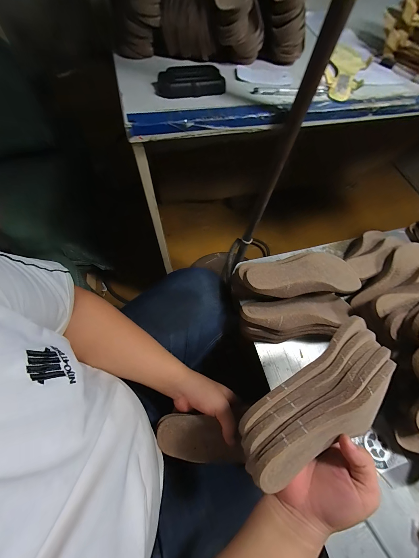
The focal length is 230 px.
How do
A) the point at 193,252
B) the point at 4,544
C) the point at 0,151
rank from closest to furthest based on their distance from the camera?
1. the point at 4,544
2. the point at 0,151
3. the point at 193,252

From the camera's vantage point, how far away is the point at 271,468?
24.7 centimetres

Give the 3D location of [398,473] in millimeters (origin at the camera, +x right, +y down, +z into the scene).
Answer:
(344, 355, 410)

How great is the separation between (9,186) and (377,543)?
127.5 cm

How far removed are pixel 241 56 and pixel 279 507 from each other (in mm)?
710

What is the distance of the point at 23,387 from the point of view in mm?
188

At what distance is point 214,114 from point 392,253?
486 millimetres

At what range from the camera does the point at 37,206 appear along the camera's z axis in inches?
32.20

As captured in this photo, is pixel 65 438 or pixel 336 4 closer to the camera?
pixel 65 438

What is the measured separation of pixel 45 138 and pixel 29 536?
3.629 ft

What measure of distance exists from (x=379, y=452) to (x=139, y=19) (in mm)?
880

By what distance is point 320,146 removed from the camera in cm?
103.8

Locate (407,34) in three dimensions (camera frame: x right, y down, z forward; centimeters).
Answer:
(38.7, -47.8, 44.0)

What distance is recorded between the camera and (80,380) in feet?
0.831

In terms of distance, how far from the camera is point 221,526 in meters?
0.366

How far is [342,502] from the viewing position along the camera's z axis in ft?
0.816

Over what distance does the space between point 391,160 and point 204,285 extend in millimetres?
1674

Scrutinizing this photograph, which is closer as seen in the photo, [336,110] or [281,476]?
[281,476]

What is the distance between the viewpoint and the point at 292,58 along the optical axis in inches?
17.51

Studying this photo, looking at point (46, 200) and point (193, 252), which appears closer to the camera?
point (46, 200)

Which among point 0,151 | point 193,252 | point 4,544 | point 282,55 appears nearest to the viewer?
point 4,544

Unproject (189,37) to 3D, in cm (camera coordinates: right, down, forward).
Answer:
(-3.5, -43.2, 40.3)

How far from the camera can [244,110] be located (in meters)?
0.366
